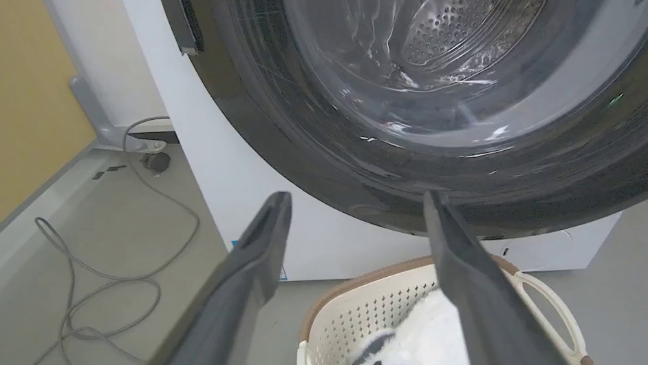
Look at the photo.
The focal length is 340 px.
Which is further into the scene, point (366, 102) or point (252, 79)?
point (366, 102)
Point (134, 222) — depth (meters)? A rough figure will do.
0.84m
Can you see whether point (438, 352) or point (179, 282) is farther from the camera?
point (179, 282)
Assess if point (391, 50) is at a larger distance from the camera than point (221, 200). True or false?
false
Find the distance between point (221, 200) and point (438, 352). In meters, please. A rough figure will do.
0.35m
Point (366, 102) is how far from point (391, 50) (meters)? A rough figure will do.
0.07m
